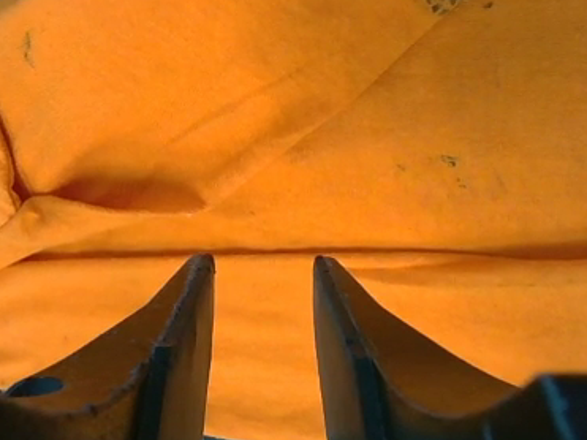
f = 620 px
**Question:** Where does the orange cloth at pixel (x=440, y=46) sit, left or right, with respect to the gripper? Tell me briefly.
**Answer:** I'm going with right.

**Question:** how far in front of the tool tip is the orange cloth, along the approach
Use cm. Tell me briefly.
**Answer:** Approx. 5cm.

